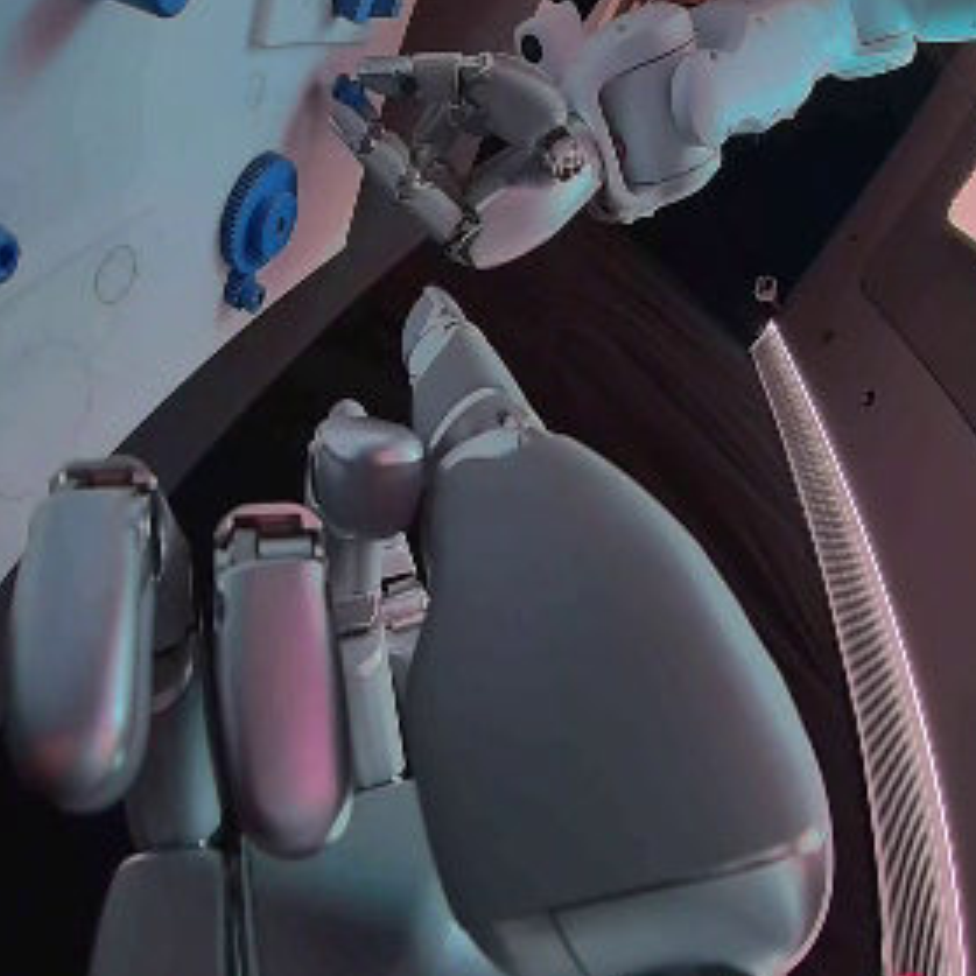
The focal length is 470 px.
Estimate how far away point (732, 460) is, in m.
1.858
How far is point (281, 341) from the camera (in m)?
0.393
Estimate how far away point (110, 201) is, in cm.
13.9
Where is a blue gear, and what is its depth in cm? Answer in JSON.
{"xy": [257, 225], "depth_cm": 23.3}
